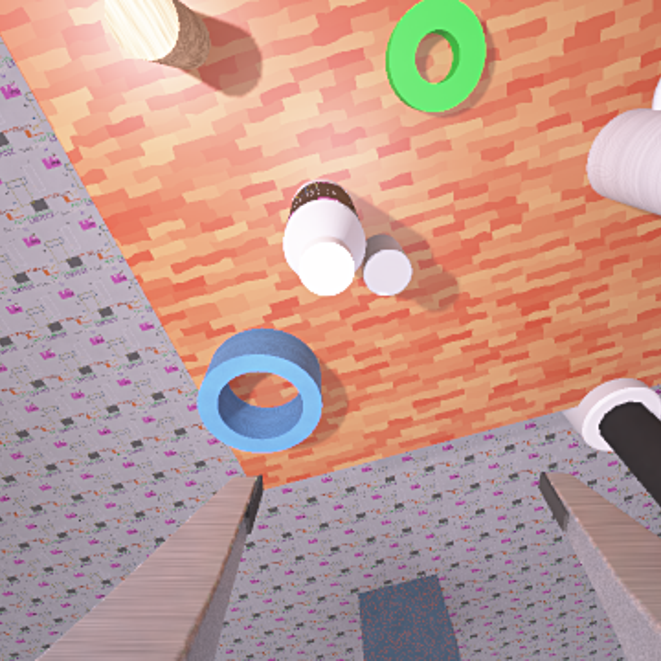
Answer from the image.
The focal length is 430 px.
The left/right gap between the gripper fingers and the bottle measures 1.3 inches left.
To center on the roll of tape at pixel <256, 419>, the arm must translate left.
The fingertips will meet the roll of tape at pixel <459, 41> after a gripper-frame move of 2.2 inches right, 6.3 inches up and 9.9 inches forward.
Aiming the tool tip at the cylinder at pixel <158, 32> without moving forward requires 4.7 inches left and 5.8 inches up.
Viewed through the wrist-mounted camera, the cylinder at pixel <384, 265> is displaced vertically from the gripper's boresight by 0.3 inches up.
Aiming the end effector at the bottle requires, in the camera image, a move up.
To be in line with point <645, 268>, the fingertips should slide 10.3 inches right.
